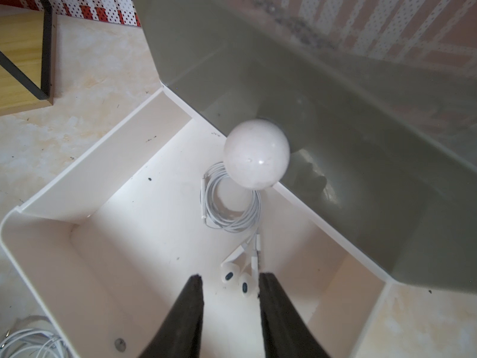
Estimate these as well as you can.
[request] I need the approach-axis distance from the fingertips to the looped white earphone. Give it in mm.
[reply] 50 millimetres
